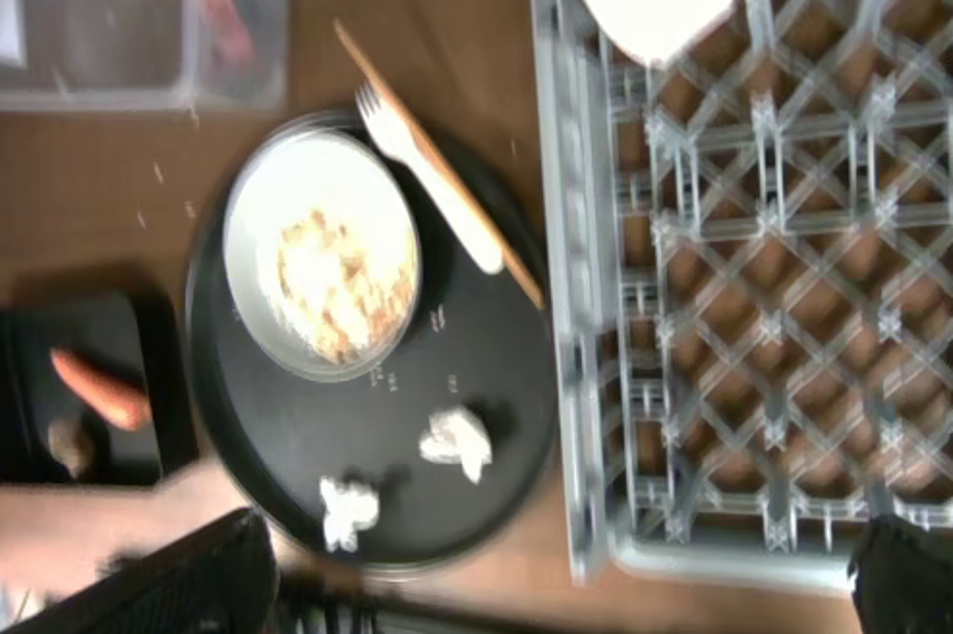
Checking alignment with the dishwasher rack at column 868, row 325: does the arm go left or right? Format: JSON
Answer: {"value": "right"}
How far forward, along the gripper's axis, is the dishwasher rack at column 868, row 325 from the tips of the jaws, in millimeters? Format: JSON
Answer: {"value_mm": 263}
